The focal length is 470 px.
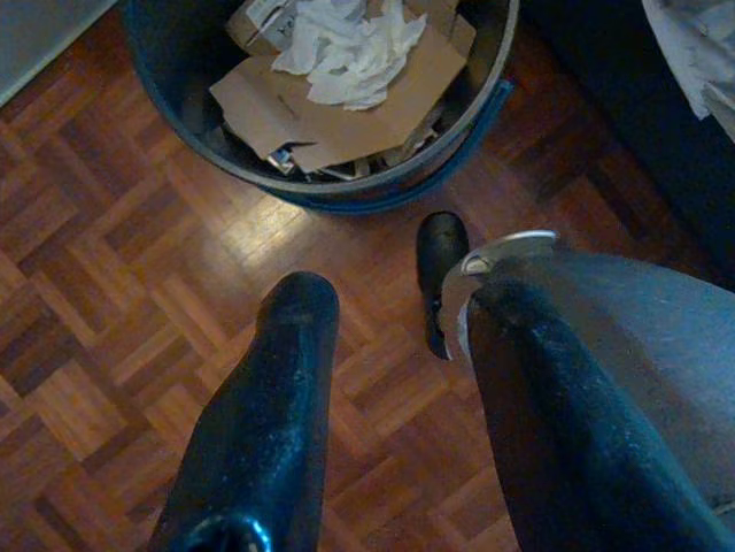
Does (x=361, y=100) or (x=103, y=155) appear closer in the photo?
(x=361, y=100)

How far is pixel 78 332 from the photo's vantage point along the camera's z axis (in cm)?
66.1

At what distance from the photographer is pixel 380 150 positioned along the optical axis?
0.45m

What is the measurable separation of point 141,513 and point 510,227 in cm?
67.5

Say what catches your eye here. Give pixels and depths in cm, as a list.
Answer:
- parquet floor (126, 345): 66.0 cm
- dark bin (194, 114): 39.5 cm

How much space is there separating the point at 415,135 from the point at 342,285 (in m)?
0.25

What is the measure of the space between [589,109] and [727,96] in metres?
0.22

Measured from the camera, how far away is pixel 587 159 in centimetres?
61.9

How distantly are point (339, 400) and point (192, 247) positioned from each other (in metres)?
0.30

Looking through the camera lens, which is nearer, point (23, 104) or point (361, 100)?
point (361, 100)

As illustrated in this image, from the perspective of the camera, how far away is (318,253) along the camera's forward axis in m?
0.64

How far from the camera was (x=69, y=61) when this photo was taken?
24.75 inches

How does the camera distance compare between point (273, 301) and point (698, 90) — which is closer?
point (273, 301)

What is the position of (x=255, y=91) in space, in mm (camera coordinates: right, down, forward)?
(-112, -182, 452)

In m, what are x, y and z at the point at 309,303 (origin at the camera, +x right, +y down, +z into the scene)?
(-0.011, 0.005, 0.084)

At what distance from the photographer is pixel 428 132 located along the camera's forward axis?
0.46 metres

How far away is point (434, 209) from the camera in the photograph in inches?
24.93

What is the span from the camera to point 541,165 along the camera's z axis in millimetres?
623
